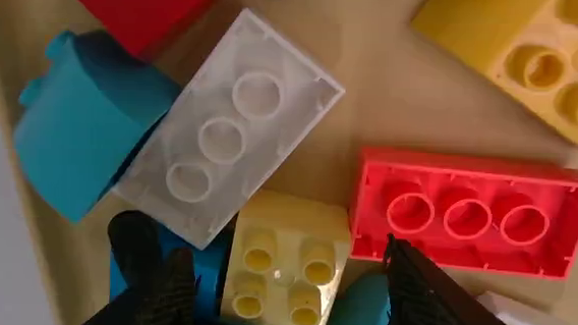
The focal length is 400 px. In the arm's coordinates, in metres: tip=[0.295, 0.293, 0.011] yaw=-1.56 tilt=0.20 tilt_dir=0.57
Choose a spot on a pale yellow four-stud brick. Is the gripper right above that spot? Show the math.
Pale yellow four-stud brick: pixel (287, 265)
Going straight down, the gripper lands at: (298, 225)
Gap right in the image ≈ -0.003 m
Gap up in the image ≈ -0.012 m
Image right, in the arm's axes = (cos(yaw), sin(yaw)) = (cos(-1.56), sin(-1.56)) = (0.011, -1.000)
Image up, in the arm's axes = (-sin(yaw), cos(yaw)) = (1.000, 0.011)
Move = gap right × image right + gap up × image up = -0.003 × (0.011, -1.000) + (-0.012) × (1.000, 0.011) = (-0.012, 0.003) m
Target = tip + move = (0.295, 0.293) + (-0.012, 0.003) = (0.283, 0.296) m
Length of the move = √((-0.012)² + 0.003²) = 0.012 m
Lined up (within 0.02 m)? 0.012 < 0.02, so yes
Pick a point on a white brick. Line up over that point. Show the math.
White brick: pixel (230, 126)
Going straight down, the gripper lands at: (298, 225)
Gap right in the image ≈ -0.019 m
Gap up in the image ≈ 0.028 m
Image right, in the arm's axes = (cos(yaw), sin(yaw)) = (cos(-1.56), sin(-1.56)) = (0.011, -1.000)
Image up, in the arm's axes = (-sin(yaw), cos(yaw)) = (1.000, 0.011)
Move = gap right × image right + gap up × image up = -0.019 × (0.011, -1.000) + 0.028 × (1.000, 0.011) = (0.028, 0.019) m
Target = tip + move = (0.295, 0.293) + (0.028, 0.019) = (0.323, 0.312) m
Length of the move = √(0.028² + 0.019²) = 0.034 m
Lined up already (within 0.02 m)? 0.034 ≥ 0.02, so no
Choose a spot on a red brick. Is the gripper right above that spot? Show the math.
Red brick: pixel (465, 212)
Going straight down, the gripper lands at: (298, 225)
Gap right in the image ≈ 0.048 m
Gap up in the image ≈ 0.000 m
Image right, in the arm's axes = (cos(yaw), sin(yaw)) = (cos(-1.56), sin(-1.56)) = (0.011, -1.000)
Image up, in the arm's axes = (-sin(yaw), cos(yaw)) = (1.000, 0.011)
Move = gap right × image right + gap up × image up = 0.048 × (0.011, -1.000) + 0.000 × (1.000, 0.011) = (0.001, -0.048) m
Target = tip + move = (0.295, 0.293) + (0.001, -0.048) = (0.296, 0.245) m
Length of the move = √(0.001² + (-0.048)²) = 0.048 m
Lined up (within 0.02 m)? 0.048 ≥ 0.02, so no
